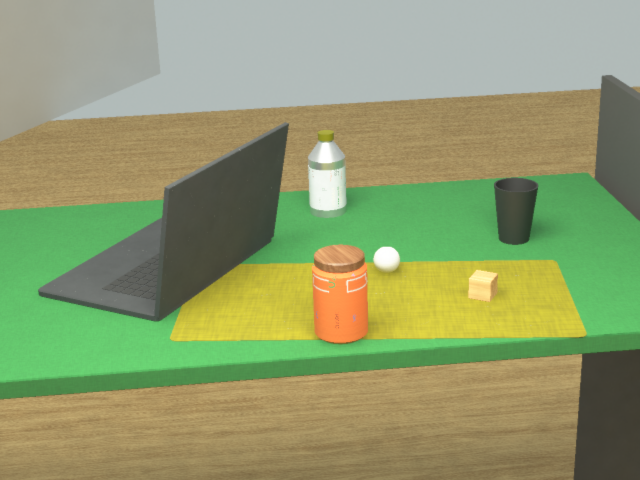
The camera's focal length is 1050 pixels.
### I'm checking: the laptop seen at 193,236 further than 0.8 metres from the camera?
yes

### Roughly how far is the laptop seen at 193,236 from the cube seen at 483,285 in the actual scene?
~0.45 metres

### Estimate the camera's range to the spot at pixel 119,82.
~6.62 metres

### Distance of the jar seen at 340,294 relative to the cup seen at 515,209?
~0.46 metres

